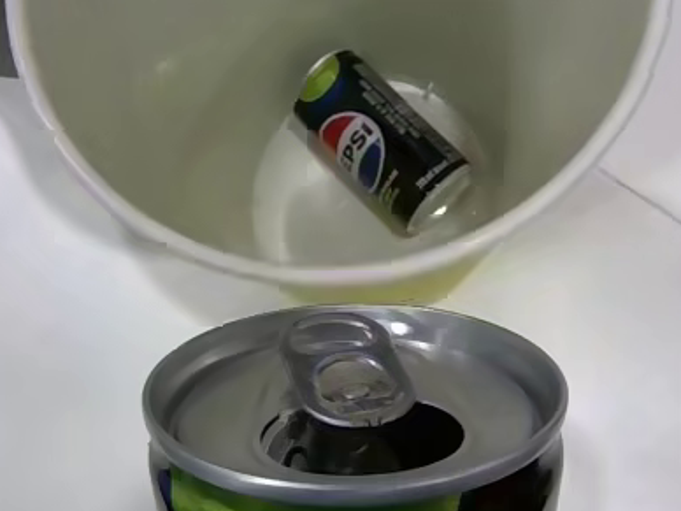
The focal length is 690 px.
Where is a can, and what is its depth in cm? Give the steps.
Position in the image: (381, 146)
Endpoints: (308, 76), (450, 210)
Size in the image = √((450 − 308)² + (210 − 76)²) = 195 px
Physical size ≈ 11.5 cm
Depth = focal length × physical size / size in the image = 690 × 11.5 / 195 = 40.7 cm
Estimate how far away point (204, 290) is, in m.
0.435
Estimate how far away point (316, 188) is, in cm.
43.2
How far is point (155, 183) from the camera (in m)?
0.296
